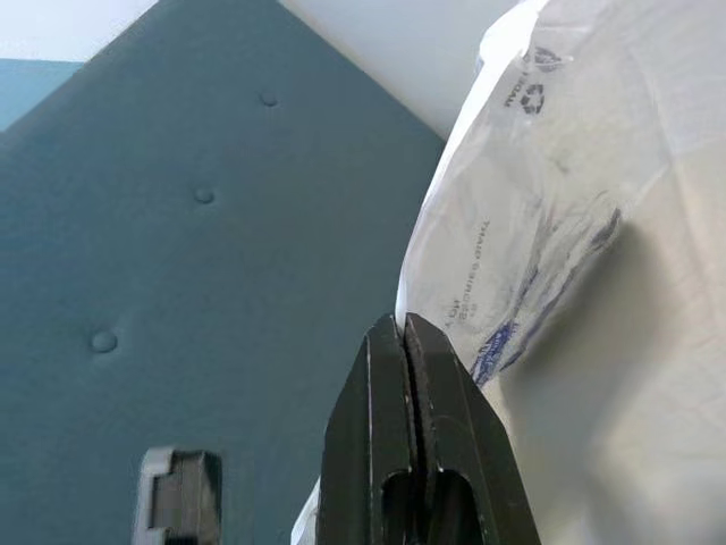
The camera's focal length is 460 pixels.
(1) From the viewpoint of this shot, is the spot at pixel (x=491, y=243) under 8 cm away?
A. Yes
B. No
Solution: B. No
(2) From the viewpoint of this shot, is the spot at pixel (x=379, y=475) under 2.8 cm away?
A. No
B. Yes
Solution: A. No
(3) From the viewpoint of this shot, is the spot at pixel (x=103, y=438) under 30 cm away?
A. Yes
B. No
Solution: B. No
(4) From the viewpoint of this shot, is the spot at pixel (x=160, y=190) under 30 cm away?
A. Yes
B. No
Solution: B. No
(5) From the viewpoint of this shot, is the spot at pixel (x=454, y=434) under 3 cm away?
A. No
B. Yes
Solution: A. No
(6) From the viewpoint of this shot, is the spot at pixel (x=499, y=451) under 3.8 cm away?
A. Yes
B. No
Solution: B. No
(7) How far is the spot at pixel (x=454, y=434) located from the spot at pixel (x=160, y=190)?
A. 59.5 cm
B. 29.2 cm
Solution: A. 59.5 cm
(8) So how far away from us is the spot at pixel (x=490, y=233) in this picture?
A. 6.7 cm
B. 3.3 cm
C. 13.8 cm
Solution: C. 13.8 cm
